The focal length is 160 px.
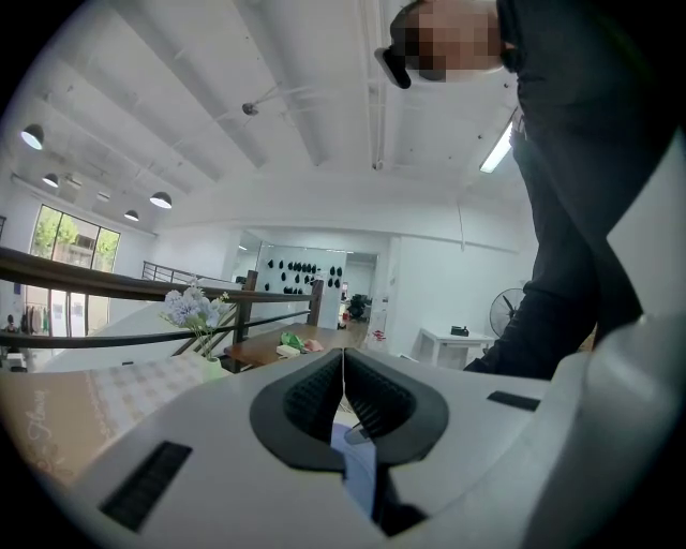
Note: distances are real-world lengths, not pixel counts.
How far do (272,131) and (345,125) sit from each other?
1332 mm

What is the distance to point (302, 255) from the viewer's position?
15.558ft

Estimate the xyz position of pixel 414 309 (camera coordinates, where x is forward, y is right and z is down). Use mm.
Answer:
(2329, 1120, 582)

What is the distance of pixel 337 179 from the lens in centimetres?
284.9

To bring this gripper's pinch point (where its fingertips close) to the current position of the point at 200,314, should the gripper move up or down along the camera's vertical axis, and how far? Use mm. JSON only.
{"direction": "down", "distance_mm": 43}

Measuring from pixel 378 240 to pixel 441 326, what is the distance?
8.798ft

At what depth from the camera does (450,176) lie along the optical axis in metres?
2.457

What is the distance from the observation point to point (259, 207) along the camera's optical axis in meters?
3.043

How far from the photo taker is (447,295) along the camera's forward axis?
7.415ft

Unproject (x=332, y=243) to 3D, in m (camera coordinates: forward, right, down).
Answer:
(4.497, -0.230, -0.770)

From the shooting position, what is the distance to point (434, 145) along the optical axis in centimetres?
197.2

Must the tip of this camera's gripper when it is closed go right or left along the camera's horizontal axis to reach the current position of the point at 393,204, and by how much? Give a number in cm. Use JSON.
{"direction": "right", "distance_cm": 89.1}

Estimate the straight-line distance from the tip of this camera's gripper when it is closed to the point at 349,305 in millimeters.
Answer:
6260

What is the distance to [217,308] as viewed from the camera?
329 mm

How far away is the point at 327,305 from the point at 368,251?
1.854 m

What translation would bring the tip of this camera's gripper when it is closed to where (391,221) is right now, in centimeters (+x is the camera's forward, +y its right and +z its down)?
(242.0, 82.1, -87.2)

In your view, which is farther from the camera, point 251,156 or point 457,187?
point 251,156

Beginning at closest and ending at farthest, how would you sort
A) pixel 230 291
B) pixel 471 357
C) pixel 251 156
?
pixel 230 291 → pixel 471 357 → pixel 251 156

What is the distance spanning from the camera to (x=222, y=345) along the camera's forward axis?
2.231m

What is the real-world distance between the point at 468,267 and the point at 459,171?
1.763 metres

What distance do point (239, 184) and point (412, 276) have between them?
167.48 inches

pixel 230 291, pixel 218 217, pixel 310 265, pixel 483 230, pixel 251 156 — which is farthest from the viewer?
pixel 310 265

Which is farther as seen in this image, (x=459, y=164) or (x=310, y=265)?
(x=310, y=265)

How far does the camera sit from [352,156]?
8.800ft

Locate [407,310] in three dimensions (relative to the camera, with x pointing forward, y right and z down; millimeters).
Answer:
(2343, 1020, 598)

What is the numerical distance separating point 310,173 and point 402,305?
3.021 metres

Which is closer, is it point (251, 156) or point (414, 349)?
point (414, 349)
